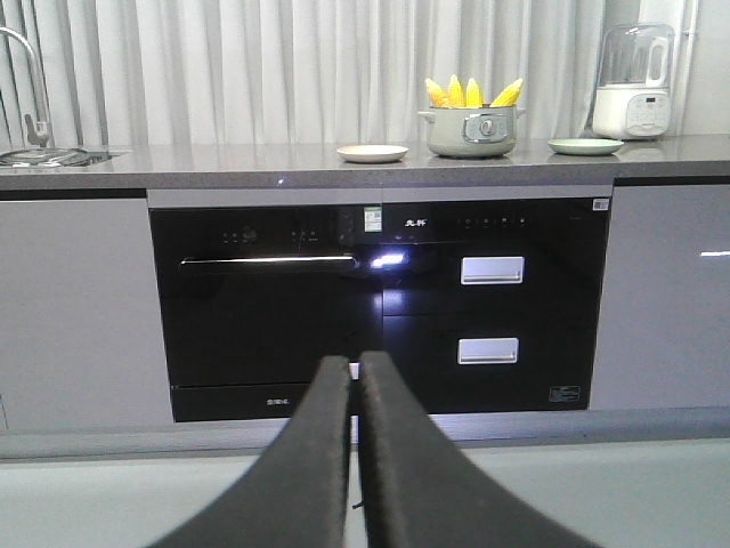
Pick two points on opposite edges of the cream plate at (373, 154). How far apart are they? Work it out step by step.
True size ≈ 17.3 cm
Endpoints: (339, 154), (405, 154)
Size in pixels = 405 − 339 = 66 px
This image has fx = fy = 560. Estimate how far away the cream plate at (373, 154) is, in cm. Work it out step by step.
Depth = focal length × true size ÷ size in pixels = 560 × 17.3 ÷ 66 = 146.8 cm
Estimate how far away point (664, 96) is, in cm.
176.2
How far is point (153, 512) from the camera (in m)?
1.392
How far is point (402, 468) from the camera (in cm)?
7.5
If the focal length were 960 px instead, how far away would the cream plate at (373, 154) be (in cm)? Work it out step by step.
Depth = focal length × true size ÷ size in pixels = 960 × 17.3 ÷ 66 = 251.6 cm
